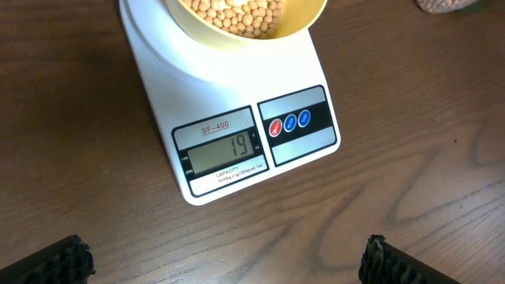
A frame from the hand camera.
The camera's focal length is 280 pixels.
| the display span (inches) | 2 |
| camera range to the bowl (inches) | 7 |
